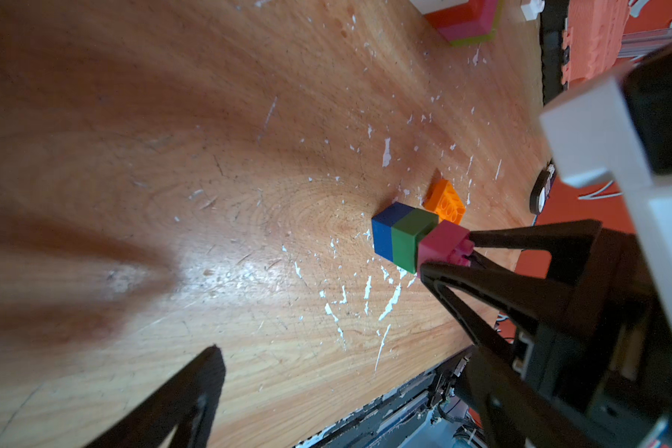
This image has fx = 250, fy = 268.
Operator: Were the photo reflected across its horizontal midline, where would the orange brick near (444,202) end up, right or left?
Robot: right
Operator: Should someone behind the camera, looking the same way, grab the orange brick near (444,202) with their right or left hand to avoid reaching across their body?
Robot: right
